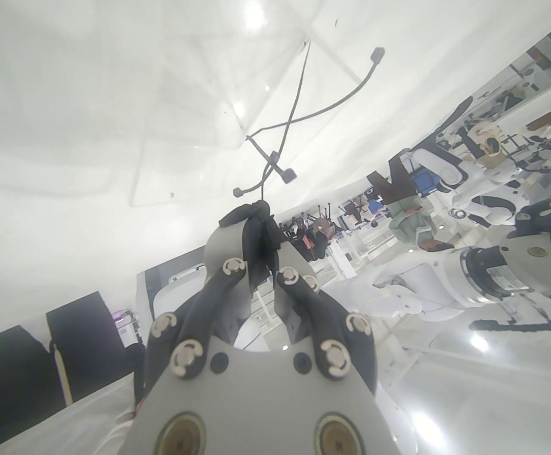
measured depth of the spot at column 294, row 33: 4 inches.
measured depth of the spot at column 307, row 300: 3 inches.
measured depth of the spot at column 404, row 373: 222 inches.
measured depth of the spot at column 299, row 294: 3 inches.
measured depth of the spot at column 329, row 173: 14 inches.
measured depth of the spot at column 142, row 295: 18 inches.
